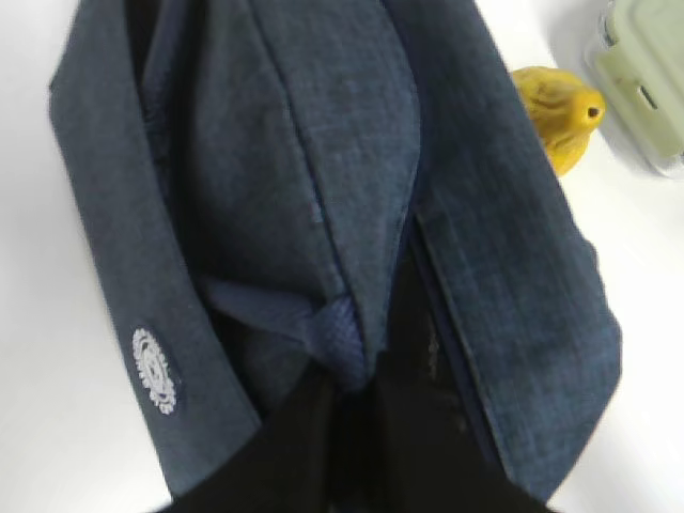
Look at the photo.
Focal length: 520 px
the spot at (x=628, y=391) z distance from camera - 357 mm
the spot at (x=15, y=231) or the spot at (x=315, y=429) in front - the spot at (x=315, y=429)
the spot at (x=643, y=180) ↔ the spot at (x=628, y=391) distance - 159 mm
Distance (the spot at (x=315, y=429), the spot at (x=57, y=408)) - 248 mm
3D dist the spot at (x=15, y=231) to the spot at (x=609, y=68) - 400 mm
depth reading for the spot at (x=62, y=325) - 285 mm
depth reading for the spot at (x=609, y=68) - 382 mm
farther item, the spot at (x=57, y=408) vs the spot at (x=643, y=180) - the spot at (x=643, y=180)
